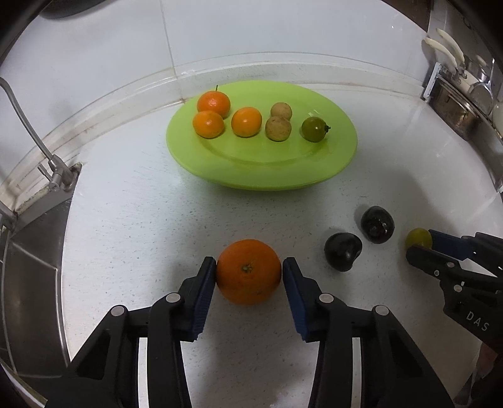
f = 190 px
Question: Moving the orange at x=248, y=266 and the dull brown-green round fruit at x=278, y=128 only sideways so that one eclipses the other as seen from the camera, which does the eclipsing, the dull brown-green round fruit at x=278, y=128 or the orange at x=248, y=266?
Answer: the orange

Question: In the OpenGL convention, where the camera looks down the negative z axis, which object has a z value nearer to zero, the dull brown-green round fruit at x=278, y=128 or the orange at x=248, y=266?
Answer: the orange

